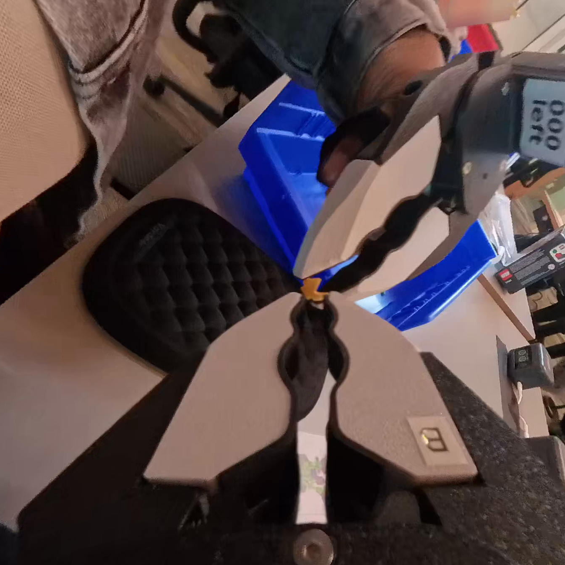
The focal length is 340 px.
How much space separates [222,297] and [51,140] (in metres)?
0.129

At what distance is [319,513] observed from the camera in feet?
0.738

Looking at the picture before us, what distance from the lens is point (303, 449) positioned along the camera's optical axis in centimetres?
24.2

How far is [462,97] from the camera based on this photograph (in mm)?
156

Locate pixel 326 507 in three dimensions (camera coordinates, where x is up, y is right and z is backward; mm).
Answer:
(-167, 33, -230)

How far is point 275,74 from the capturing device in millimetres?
866

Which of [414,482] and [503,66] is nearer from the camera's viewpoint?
[414,482]

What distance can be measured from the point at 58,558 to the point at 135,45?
176mm

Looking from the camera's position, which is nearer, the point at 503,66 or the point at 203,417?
the point at 203,417

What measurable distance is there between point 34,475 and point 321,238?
169 mm

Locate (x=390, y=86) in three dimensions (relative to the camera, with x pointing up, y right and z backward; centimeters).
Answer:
(10.3, 5.9, -18.8)

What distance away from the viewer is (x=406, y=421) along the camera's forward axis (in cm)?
6.9

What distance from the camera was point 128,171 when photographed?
1.098ft

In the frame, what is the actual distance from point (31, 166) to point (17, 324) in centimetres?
9.1

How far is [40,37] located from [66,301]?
0.131 meters

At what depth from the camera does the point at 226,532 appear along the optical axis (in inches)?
1.94

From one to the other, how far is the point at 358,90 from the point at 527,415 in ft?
2.065

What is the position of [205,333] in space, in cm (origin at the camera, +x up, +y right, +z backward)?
(-3.5, -4.8, -22.3)

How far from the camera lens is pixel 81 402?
0.183 m

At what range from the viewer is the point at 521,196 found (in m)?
4.433
